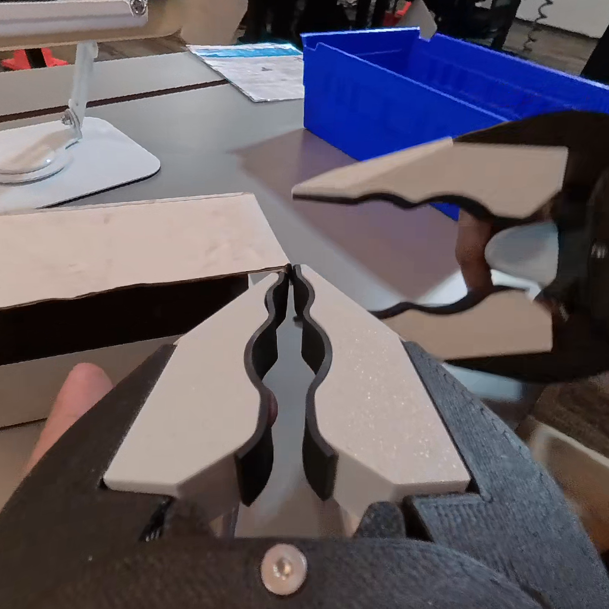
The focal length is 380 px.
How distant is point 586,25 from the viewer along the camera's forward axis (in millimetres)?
5147

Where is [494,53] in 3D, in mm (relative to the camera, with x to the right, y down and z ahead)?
(231, -309, 483)

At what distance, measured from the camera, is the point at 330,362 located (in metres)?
0.090

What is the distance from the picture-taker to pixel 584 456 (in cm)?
31.9

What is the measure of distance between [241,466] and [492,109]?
0.576m

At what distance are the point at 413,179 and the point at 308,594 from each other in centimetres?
13.7

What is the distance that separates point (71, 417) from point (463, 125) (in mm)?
360

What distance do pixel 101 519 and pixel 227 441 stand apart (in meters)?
0.023

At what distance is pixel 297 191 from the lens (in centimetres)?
15.8

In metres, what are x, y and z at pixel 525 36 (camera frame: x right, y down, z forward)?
(2.556, -3.128, 4.616)

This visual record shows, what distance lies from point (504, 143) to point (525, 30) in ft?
20.566

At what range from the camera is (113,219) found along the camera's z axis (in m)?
0.145

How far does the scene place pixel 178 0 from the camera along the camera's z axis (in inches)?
12.50

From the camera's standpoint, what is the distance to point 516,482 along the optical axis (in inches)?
2.59

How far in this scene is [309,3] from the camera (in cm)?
266.4

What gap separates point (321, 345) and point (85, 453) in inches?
2.21

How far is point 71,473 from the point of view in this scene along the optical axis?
0.064 meters

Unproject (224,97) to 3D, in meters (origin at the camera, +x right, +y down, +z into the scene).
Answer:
(-0.121, -0.304, 0.563)
